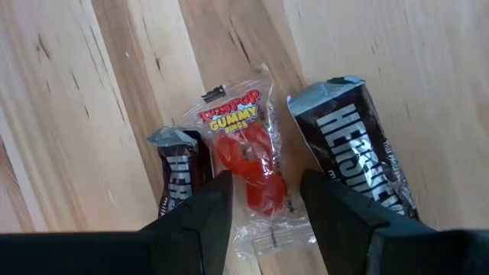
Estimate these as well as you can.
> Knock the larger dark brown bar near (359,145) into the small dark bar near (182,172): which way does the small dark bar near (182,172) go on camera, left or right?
left
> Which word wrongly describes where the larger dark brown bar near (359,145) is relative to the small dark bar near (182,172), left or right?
left
